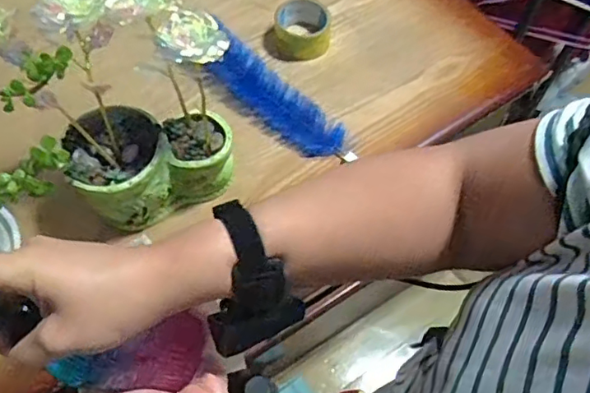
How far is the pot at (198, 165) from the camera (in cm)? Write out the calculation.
Edge pixels: (194, 112), (194, 204)
True size: about 12.2 cm
Size in the image = 204 - 112 = 92 px
Focal length: about 550 px
Distance = focal length * true size / size in the image = 550 * 12.2 / 92 = 72.9 cm
